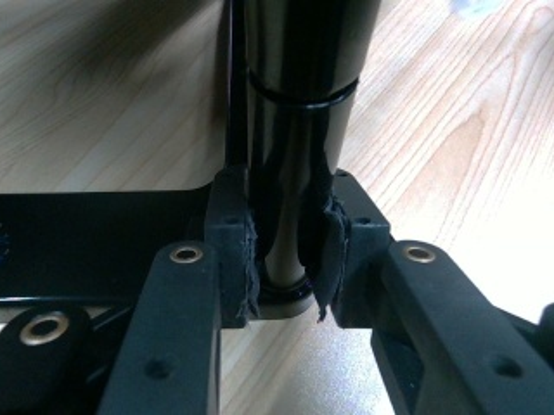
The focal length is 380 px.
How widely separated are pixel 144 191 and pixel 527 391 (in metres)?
0.113

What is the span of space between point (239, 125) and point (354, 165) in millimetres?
47

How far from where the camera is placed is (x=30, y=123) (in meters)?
0.150

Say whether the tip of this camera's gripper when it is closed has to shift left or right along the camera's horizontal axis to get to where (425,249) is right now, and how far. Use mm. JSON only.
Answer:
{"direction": "right", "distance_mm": 27}

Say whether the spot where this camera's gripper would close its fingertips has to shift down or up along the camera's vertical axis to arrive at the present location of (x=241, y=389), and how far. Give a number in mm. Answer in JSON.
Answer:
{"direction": "down", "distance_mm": 43}

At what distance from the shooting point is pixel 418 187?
0.461ft

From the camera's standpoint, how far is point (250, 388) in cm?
10.1

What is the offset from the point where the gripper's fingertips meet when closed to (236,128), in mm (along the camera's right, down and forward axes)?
(-20, -38, 34)

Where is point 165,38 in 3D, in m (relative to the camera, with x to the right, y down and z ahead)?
(-0.056, -0.085, 0.185)

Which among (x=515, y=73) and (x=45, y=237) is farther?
(x=515, y=73)

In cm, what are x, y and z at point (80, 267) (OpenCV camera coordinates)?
(-5.5, 1.7, 10.1)

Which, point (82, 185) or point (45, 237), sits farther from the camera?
point (82, 185)

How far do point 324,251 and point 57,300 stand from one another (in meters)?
0.071

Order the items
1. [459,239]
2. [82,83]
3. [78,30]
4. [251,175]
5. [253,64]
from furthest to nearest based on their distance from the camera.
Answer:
[78,30] > [82,83] > [459,239] > [251,175] > [253,64]

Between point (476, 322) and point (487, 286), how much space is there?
0.071 meters

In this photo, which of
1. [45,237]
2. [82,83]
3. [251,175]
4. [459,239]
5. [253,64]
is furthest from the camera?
[82,83]

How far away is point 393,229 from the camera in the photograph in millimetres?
131

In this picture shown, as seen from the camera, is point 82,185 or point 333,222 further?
point 82,185

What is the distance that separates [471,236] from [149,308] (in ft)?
0.366

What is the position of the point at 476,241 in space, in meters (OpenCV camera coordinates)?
(0.067, 0.011, 0.129)

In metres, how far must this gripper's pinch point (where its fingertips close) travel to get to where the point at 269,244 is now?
0.024

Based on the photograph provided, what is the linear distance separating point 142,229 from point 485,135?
13.8 centimetres

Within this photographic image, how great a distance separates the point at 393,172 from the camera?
144mm

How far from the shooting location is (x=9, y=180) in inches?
5.29

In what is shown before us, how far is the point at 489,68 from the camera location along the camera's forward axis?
0.180 meters

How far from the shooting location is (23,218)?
4.40 inches

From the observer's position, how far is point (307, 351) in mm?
107
